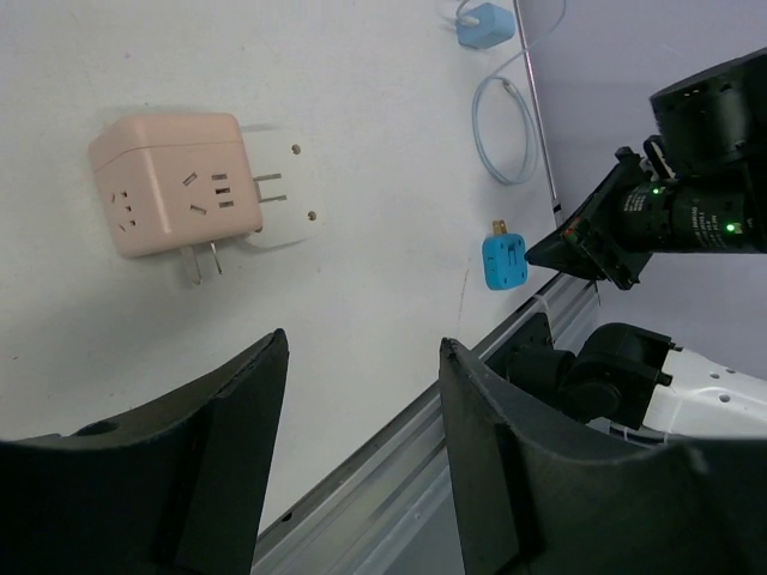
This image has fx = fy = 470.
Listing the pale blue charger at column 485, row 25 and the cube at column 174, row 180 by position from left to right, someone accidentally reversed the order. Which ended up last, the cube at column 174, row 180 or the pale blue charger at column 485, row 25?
The cube.
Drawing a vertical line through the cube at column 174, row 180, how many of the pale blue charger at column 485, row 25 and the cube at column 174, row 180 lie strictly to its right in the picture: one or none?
One.
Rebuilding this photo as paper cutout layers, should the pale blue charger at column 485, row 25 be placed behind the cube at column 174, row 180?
Yes.
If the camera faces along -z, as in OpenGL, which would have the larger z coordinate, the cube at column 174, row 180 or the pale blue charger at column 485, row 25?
The cube.
